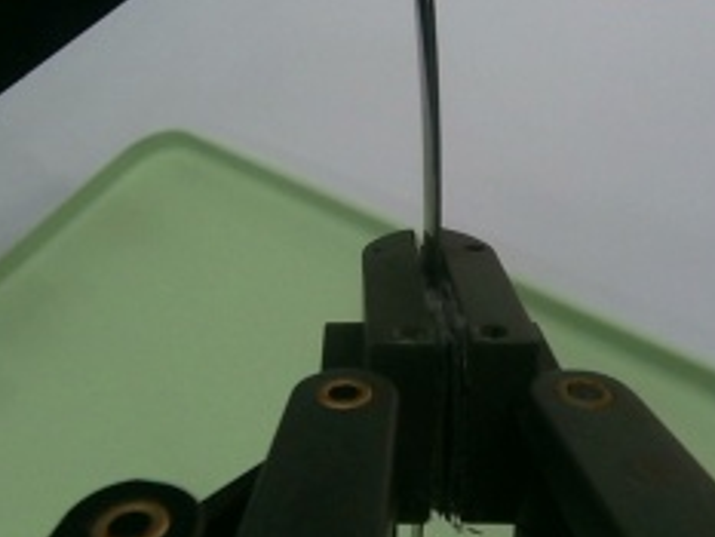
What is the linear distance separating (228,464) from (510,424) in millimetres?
222

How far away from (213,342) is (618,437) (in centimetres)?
27.3

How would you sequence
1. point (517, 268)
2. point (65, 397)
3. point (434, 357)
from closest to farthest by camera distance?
point (434, 357) → point (517, 268) → point (65, 397)

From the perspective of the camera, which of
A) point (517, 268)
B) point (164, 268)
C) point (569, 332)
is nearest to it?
point (569, 332)

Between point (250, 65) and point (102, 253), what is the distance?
0.551 feet

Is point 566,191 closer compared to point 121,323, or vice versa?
point 566,191

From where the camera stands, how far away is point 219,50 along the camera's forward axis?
48.1 cm

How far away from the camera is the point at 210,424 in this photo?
0.294 meters

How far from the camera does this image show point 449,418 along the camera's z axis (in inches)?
3.25

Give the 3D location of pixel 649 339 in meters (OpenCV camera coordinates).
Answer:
(0.109, 0.026, 0.248)

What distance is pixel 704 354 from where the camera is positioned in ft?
0.831

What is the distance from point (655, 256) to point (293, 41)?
0.292 metres

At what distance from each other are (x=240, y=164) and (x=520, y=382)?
32.3 centimetres

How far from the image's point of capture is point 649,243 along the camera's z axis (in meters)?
0.288

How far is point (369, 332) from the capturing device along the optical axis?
0.082 m

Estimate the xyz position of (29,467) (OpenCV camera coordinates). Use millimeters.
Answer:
(-149, 91, 307)

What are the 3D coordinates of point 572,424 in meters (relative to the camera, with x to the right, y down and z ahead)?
(0.021, 0.015, 0.066)

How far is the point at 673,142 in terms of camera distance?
0.317 meters

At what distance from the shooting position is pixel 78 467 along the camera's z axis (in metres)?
0.300

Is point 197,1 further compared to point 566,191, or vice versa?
point 197,1

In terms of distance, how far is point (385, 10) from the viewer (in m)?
0.454

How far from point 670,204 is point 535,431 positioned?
0.261 m
